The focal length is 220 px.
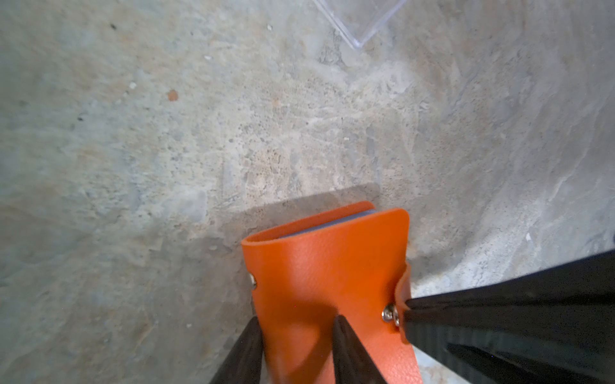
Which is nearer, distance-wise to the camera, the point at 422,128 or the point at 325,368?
the point at 325,368

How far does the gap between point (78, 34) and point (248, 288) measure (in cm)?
10.2

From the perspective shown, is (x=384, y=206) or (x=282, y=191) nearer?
(x=282, y=191)

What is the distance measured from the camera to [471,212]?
142 millimetres

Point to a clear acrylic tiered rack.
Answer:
(361,29)

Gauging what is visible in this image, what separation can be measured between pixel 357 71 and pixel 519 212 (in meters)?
0.162

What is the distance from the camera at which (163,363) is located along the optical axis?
85 millimetres

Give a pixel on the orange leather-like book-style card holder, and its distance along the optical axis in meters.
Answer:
[319,266], 0.084 meters

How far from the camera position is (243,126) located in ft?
0.290

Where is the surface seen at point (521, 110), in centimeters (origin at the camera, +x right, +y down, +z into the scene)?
(15.8, -6.2, 15.1)

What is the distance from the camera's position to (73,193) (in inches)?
2.84

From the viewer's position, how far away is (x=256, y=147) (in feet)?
0.299

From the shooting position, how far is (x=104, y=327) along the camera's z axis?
3.06 inches

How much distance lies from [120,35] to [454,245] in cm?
19.2

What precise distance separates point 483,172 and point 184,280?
0.606 ft

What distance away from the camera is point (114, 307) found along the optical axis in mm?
78

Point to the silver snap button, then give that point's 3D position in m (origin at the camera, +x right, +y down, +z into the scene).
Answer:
(388, 314), at (0.044, 0.050, 0.104)

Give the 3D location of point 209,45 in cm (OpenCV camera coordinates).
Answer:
(-3.4, -5.7, 8.2)

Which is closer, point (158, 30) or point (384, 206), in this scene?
point (158, 30)

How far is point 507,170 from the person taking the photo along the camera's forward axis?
0.151 metres
